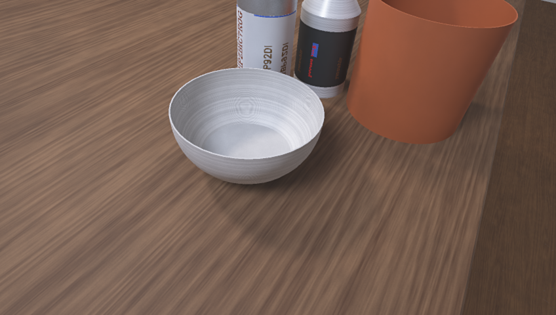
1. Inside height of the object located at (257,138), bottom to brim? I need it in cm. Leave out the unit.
5.1
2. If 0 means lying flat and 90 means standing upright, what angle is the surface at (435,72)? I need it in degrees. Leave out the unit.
90
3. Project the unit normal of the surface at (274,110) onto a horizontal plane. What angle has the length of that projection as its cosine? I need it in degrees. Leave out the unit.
35
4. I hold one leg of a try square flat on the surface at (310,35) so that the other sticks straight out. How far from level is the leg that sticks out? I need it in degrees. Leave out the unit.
0
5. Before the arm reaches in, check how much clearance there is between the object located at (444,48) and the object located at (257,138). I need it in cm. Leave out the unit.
7.0
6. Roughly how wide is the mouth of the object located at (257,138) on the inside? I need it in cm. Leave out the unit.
12.8
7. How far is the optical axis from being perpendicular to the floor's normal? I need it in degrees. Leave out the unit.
43
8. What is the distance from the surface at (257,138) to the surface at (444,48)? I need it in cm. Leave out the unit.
18.4
